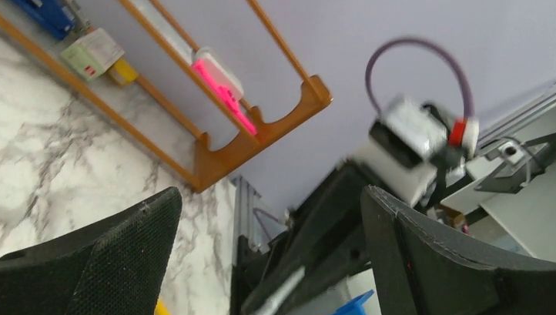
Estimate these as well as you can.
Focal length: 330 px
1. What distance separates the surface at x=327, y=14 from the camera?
roughly 27.0 in
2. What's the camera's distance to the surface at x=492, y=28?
roughly 28.6 in
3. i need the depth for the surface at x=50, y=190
roughly 14.4 in
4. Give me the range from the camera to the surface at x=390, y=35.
roughly 28.3 in
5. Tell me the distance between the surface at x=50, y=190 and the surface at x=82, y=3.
roughly 15.6 in
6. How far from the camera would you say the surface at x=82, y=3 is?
roughly 23.3 in
